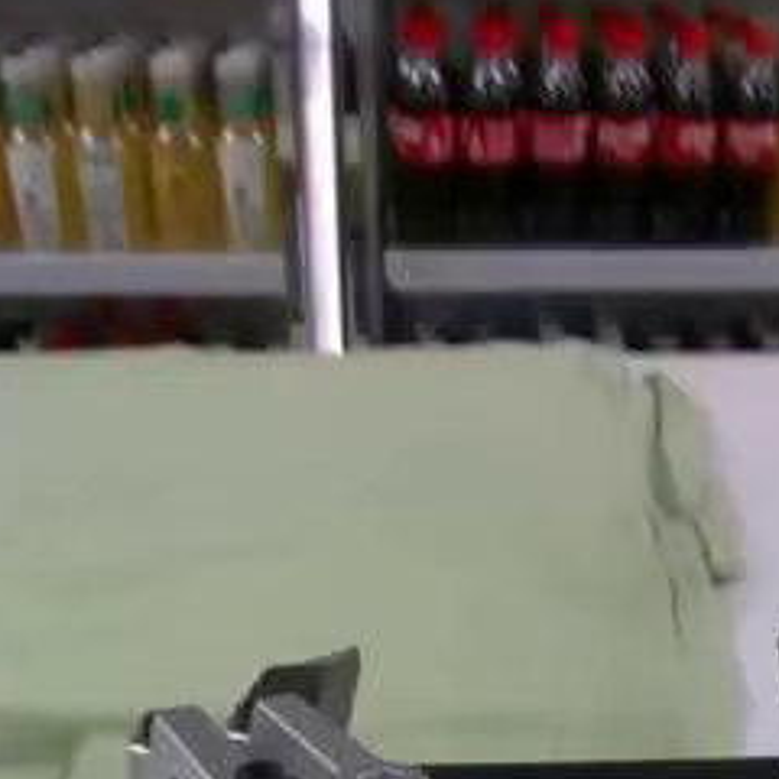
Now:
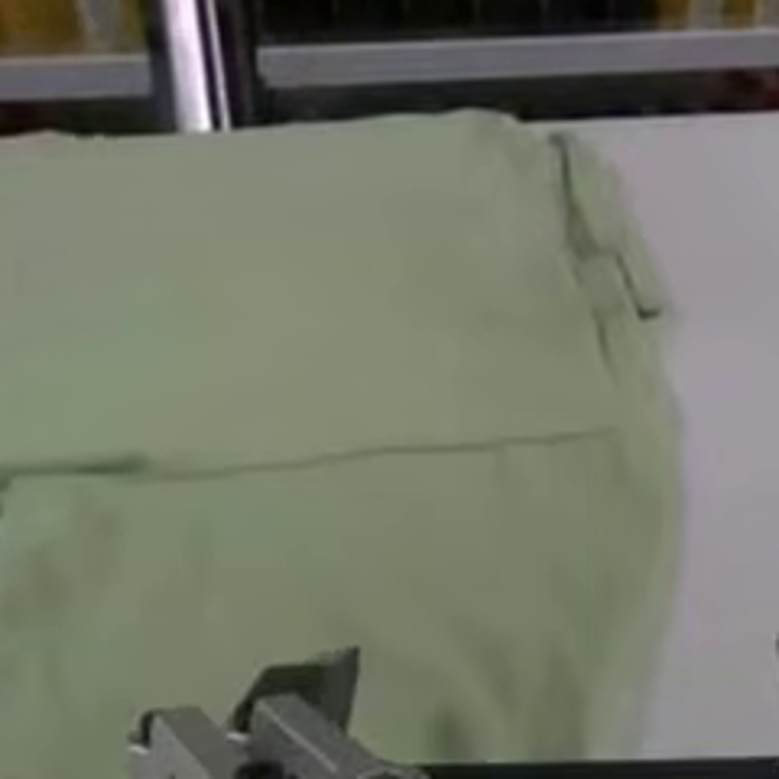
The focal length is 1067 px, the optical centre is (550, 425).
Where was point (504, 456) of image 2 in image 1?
[563, 735]
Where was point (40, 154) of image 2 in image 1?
[170, 371]
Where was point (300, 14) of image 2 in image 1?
[428, 224]
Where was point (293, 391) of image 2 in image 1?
[367, 645]
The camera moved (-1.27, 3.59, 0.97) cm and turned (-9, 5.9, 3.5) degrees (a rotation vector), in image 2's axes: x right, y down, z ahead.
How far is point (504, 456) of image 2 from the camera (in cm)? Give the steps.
Same point in image 1: (563, 735)
Lens distortion: small
Corrected for the turn = (563, 735) rotated by (9, -5.9, -3.5) degrees = (467, 562)
Parallax in y = 562 − 456 = 106 px
Pixels from centre = 562 − 425 = 137 px
Depth = (focal length × move down − pixels from centre × move ahead) / parallax = (1067 × 3.59 − 137 × 0.97) / 106 = (3830.53 − 132.89) / 106 = 3697.64 / 106 = 34.9 cm
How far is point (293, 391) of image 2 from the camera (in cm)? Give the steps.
Same point in image 1: (367, 645)
Lens distortion: small
Corrected for the turn = (367, 645) rotated by (9, -5.9, -3.5) degrees = (265, 491)
Parallax in y = 491 − 391 = 100 px
Pixels from centre = 491 − 425 = 66 px
Depth = (focal length × move down − pixels from centre × move ahead) / parallax = (1067 × 3.59 − 66 × 0.97) / 100 = (3830.53 − 64.02) / 100 = 3766.51 / 100 = 37.7 cm
